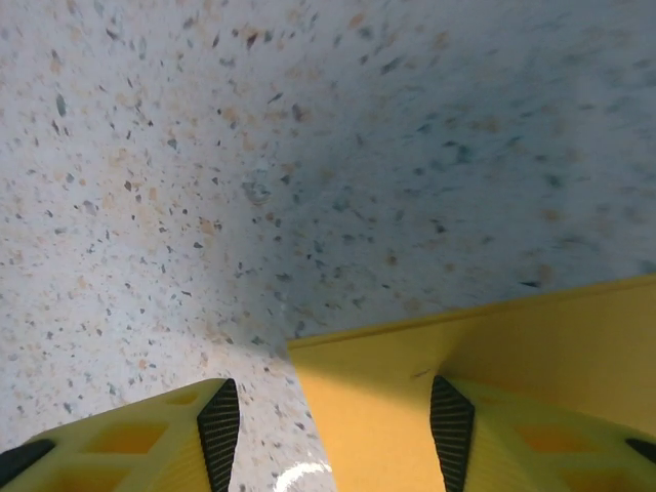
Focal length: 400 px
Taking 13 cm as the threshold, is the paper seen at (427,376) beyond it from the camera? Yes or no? No.
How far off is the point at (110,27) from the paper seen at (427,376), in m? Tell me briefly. The distance separating the paper seen at (427,376) and the point at (110,27) is roughly 0.12 m.
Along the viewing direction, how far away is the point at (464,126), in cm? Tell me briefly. The point at (464,126) is at a depth of 8 cm.
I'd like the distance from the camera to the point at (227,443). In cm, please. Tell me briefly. The point at (227,443) is at a depth of 9 cm.
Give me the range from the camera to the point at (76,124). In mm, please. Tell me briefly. From the viewpoint of this photo, the point at (76,124) is 110 mm away.
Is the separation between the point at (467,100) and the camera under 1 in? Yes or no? No.
